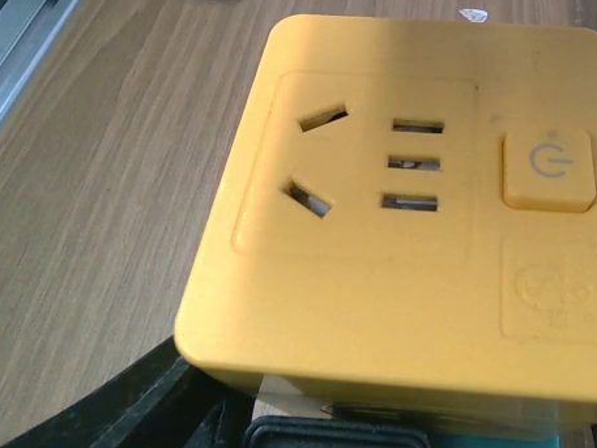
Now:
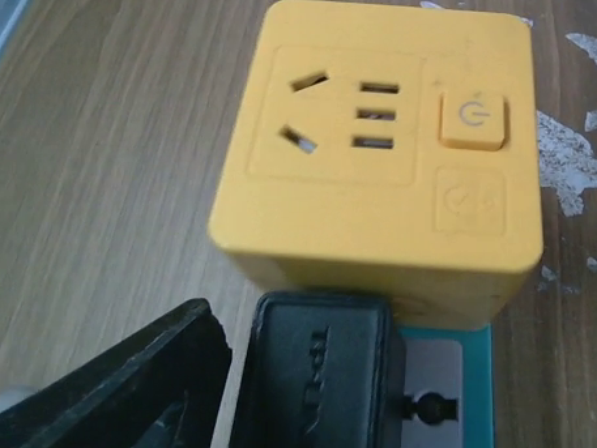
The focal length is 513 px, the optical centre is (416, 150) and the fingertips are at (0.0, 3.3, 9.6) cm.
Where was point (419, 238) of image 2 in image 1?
[482, 347]
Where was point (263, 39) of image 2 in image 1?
[264, 65]
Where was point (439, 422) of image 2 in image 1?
out of view
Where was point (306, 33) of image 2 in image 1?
[320, 55]
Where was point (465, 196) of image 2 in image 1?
[545, 281]
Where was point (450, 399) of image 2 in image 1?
out of view
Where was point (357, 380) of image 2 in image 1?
out of view
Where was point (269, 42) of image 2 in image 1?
[272, 68]
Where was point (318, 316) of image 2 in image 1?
out of view
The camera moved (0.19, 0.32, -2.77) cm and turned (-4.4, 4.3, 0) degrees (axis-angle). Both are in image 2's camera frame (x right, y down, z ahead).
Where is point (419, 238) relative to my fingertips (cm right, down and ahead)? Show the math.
Match in image 1: (482, 347)
Lens distortion: small
Without the rotation = (482, 347) rotated by (4.4, -4.3, 0) degrees = (442, 302)
Parallax in y = 302 - 238 = 64 px
Pixels from centre = 302 - 150 = 152 px
Depth = (focal length * move down - pixels from centre * move ahead) / parallax = (513 * 0.32 - 152 * (-2.77)) / 64 = (164.16 - (-421.04)) / 64 = 585.2 / 64 = 9.1 cm
Right of the camera = (x - centre x) * depth / focal length = (419 - 416) * 9.1 / 513 = 0.1 cm
Down from the camera = (y - centre y) * depth / focal length = (238 - 150) * 9.1 / 513 = 1.6 cm
From the fingertips = (right, down, depth) - fingertips = (0.1, 1.6, 9.1) - (0.0, 3.3, 9.6) = (0.1, -1.7, -0.5) cm
Would the fingertips close on that exact spot? maybe
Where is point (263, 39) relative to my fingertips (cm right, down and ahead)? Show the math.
Match in image 1: (264, 65)
Lens distortion: small
Without the rotation = (264, 65) rotated by (4.4, -4.3, 0) degrees = (218, 21)
Parallax in x = 218 - 263 = -45 px
Pixels from centre = 218 - 416 = -198 px
Depth = (focal length * move right - pixels from centre * move ahead) / parallax = (513 * 0.19 - (-198) * (-2.77)) / (-45) = (97.47 - 548.46) / (-45) = -450.99 / (-45) = 10.0 cm
Right of the camera = (x - centre x) * depth / focal length = (263 - 416) * 10.0 / 513 = -3.0 cm
Down from the camera = (y - centre y) * depth / focal length = (39 - 150) * 10.0 / 513 = -2.2 cm
From the fingertips = (right, down, depth) - fingertips = (-3.0, -2.2, 10.0) - (0.0, 3.3, 9.6) = (-3.0, -5.5, 0.4) cm
Would the fingertips close on that exact spot? no
